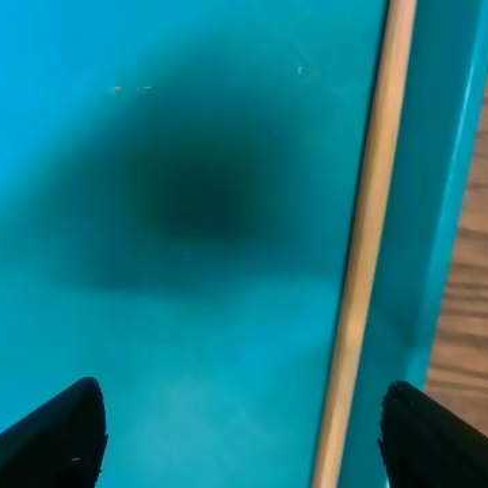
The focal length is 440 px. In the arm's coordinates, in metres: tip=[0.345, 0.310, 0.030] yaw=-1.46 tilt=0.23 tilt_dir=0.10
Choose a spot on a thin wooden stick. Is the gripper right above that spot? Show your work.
Thin wooden stick: pixel (366, 258)
Where the gripper would land: (241, 340)
Gap right in the picture: about 0.033 m
Gap up in the picture: about 0.026 m
Picture right, in the arm's axes = (cos(yaw), sin(yaw)) = (cos(-1.46), sin(-1.46)) = (0.111, -0.994)
Picture up, in the arm's axes = (-sin(yaw), cos(yaw)) = (0.994, 0.111)
Move = gap right * picture right + gap up * picture up = 0.033 * (0.111, -0.994) + 0.026 * (0.994, 0.111) = (0.030, -0.030) m
Target = tip + move = (0.345, 0.310) + (0.030, -0.030) = (0.375, 0.280) m
Distance to move = sqrt(0.030^2 + (-0.030)^2) = 0.042 m
Lined up (within 0.02 m)? 0.042 >= 0.02, so no
